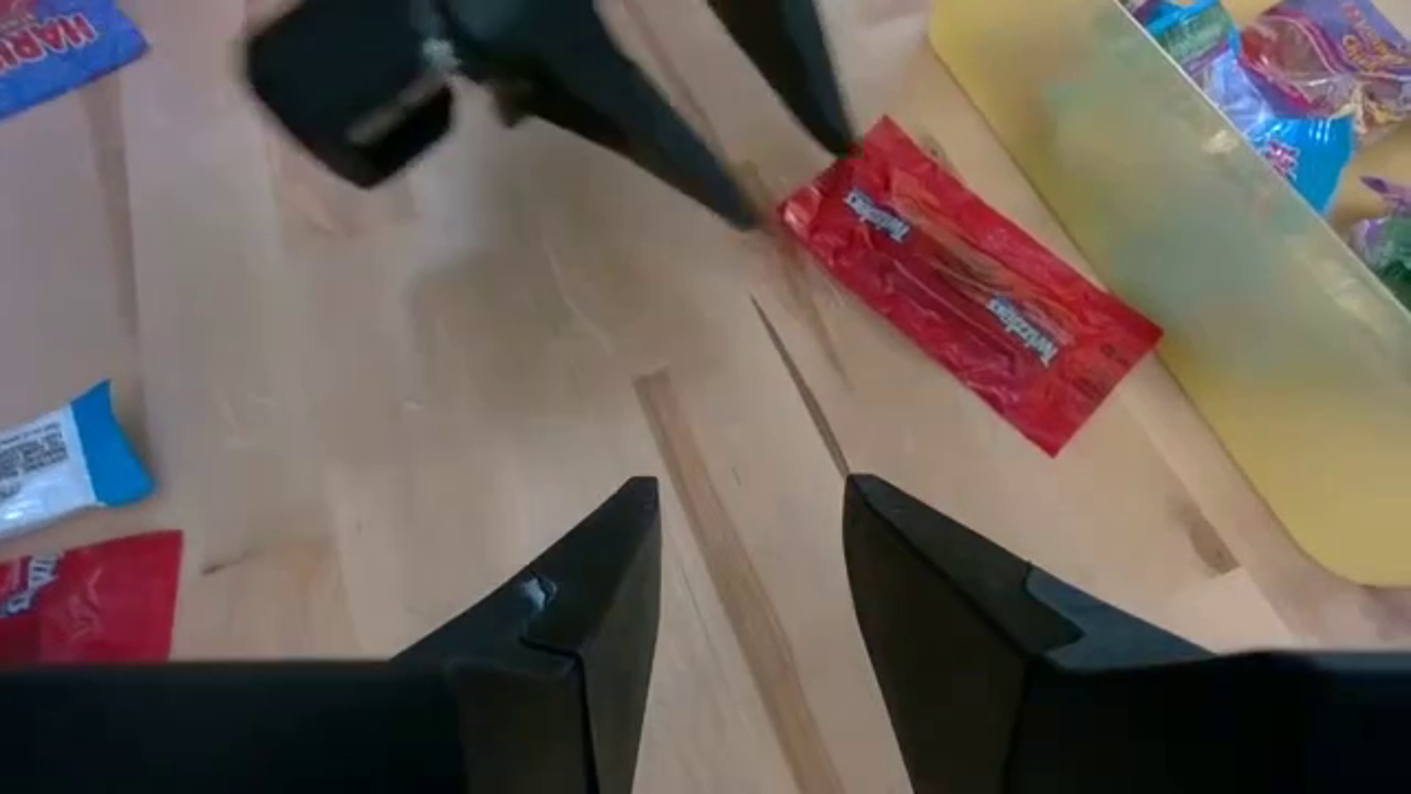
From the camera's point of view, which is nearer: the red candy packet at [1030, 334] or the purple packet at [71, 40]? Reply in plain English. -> Of the red candy packet at [1030, 334] and the purple packet at [71, 40], nearest the camera position is the red candy packet.
